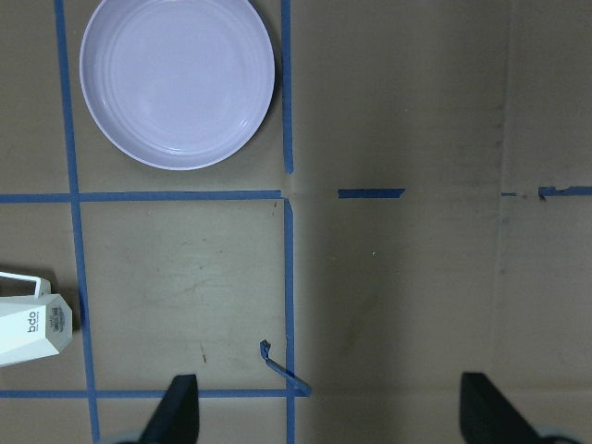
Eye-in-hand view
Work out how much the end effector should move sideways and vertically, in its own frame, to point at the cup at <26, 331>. left by 0.291 m, then down by 0.082 m
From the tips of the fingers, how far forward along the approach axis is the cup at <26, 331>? 0.270 m
